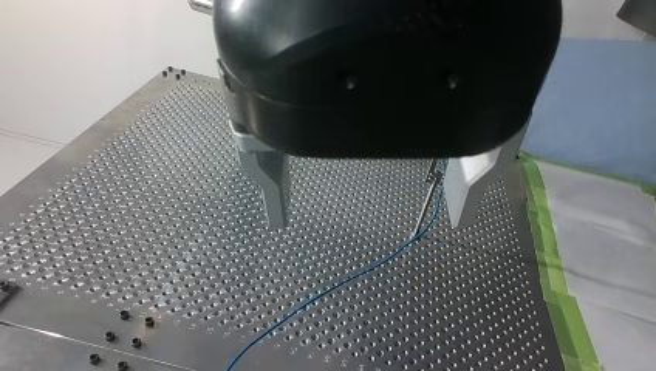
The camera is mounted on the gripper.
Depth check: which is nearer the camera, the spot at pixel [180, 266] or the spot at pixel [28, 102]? the spot at pixel [180, 266]
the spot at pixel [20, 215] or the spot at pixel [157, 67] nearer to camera the spot at pixel [20, 215]
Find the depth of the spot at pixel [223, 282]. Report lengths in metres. 0.605 m
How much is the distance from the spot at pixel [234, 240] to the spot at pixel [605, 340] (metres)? 0.530 m
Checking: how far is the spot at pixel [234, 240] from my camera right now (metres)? 0.671 m
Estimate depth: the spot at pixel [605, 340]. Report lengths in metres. 0.642 m
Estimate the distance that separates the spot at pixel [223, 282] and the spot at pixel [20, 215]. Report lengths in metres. 0.294 m
